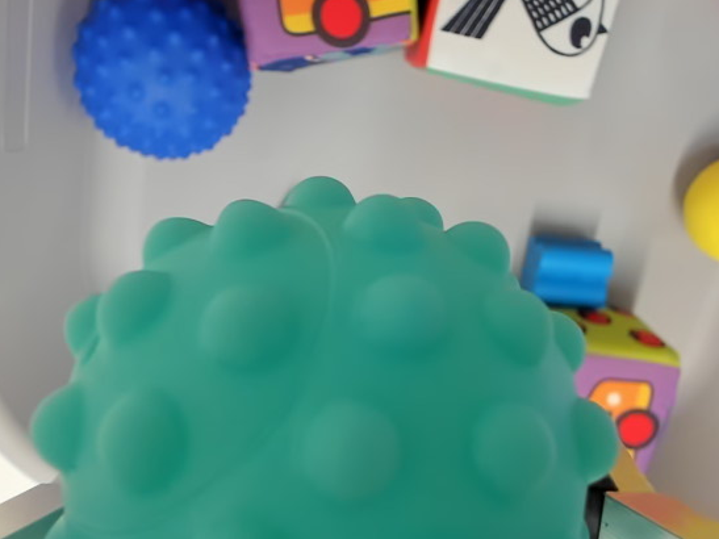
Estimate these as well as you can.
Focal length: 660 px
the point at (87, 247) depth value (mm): 392
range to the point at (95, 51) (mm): 305
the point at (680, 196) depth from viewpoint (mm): 400
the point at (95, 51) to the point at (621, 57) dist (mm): 276
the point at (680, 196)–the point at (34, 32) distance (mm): 359
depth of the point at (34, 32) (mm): 309
